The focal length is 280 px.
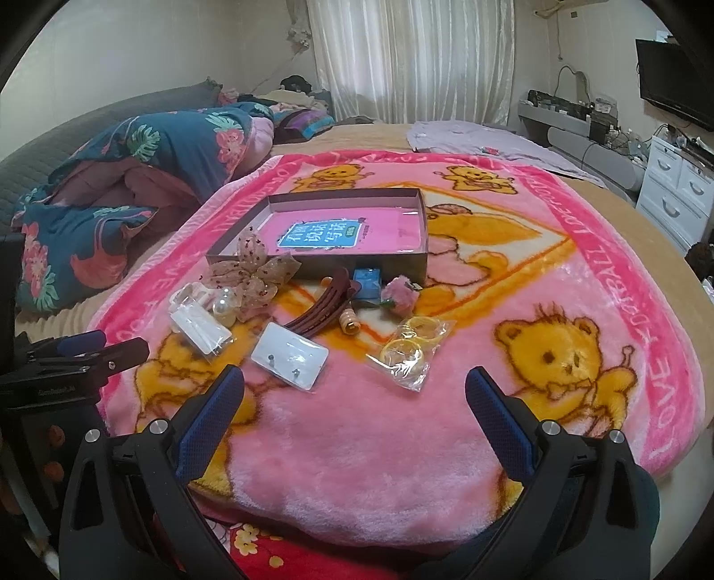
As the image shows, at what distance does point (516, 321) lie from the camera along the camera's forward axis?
25.3 centimetres

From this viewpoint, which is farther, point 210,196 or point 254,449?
point 210,196

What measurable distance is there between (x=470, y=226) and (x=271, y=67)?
9.739ft

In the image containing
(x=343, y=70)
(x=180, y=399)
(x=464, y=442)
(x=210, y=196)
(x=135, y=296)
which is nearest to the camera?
(x=464, y=442)

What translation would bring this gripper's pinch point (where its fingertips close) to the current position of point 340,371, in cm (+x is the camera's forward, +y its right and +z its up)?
(10.0, -1.3, -3.1)

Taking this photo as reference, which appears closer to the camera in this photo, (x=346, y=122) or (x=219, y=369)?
(x=219, y=369)

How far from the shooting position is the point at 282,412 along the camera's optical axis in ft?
0.673

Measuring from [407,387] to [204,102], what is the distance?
225.0 centimetres

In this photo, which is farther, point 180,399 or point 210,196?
point 210,196

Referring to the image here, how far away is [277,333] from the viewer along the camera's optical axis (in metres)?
0.240

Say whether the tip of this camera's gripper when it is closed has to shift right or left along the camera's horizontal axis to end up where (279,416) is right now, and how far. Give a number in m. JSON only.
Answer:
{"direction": "left", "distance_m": 0.062}

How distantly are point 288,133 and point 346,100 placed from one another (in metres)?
1.588

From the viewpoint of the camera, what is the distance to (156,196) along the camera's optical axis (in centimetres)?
54.8

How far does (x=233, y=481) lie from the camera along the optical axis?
0.170 meters

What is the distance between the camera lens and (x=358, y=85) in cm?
219.3

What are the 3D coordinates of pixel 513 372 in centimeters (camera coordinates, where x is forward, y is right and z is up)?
(21.0, 14.4, -7.1)

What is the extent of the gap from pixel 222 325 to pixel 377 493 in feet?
0.756

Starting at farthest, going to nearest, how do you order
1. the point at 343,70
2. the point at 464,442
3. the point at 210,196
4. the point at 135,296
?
the point at 343,70, the point at 210,196, the point at 135,296, the point at 464,442

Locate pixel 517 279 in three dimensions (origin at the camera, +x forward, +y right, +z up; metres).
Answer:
(0.306, 0.209, 0.018)

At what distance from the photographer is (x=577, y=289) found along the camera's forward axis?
280mm

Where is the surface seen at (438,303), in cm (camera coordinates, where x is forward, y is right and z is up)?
(28.9, 9.2, -1.1)

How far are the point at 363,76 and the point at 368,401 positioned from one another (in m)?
2.957

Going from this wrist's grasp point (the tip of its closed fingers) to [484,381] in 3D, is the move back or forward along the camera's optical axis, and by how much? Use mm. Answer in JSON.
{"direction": "back", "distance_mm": 34}

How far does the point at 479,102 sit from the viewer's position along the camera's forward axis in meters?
2.084

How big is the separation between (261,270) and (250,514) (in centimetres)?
25.3

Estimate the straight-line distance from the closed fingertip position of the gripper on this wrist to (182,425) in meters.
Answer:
0.084

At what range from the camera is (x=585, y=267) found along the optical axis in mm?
316
